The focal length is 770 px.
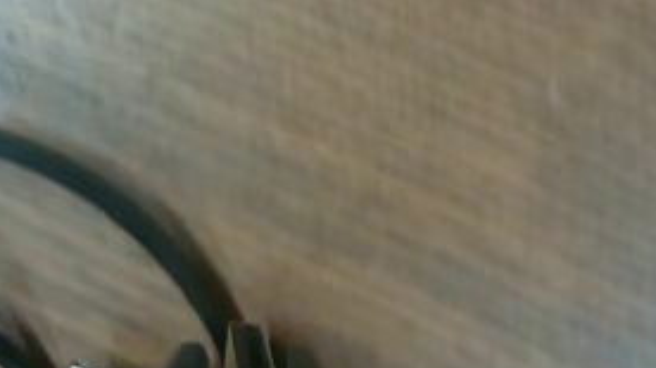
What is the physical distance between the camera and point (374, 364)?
0.341 ft

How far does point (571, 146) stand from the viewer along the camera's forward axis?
9.9 cm

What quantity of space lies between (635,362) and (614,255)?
0.046 ft

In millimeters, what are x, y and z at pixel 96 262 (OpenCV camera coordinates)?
(-31, 10, 102)

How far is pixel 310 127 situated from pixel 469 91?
0.020m

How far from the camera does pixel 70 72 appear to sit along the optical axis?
3.82 inches

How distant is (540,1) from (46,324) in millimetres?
77

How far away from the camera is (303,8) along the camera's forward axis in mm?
96

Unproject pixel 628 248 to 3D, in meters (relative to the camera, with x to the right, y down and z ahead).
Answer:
(0.037, 0.008, 0.101)

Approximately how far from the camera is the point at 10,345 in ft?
0.337

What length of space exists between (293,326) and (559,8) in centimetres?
5.2

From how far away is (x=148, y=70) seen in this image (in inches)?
3.82

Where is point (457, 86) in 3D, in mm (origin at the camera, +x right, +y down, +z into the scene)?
(16, -12, 97)

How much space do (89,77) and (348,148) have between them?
35mm

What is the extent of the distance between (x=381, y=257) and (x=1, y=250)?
5.1 cm

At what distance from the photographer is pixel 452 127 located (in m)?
0.098

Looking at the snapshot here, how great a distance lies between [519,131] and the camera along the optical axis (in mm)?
98

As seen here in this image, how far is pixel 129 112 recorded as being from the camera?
3.86 inches
